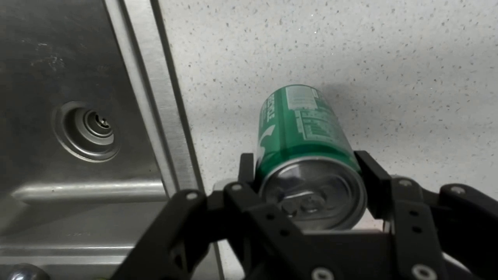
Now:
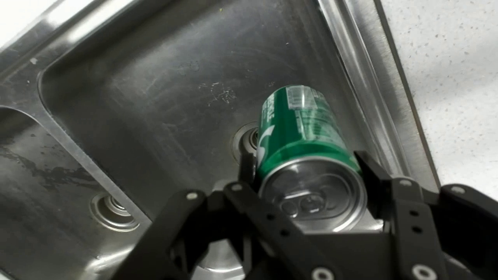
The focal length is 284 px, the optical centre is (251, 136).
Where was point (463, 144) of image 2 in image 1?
hidden
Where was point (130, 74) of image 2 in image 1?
out of view
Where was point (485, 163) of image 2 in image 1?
hidden
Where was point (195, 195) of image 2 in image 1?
on the gripper
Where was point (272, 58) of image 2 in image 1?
[109, 42]
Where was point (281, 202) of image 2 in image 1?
moved
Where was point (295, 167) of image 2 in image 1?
moved
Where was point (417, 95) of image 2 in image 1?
[194, 130]
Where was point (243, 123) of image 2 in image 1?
[71, 97]
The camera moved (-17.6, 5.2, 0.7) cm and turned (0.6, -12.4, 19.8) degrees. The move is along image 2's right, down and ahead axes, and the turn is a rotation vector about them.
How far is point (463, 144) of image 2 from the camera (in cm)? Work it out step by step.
Same point in image 1: hidden, so can't triangulate
Depth by eye ≈ 33.7 cm
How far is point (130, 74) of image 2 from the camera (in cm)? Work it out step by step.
Same point in image 1: out of view, so can't triangulate
Depth by eye ≈ 46.5 cm
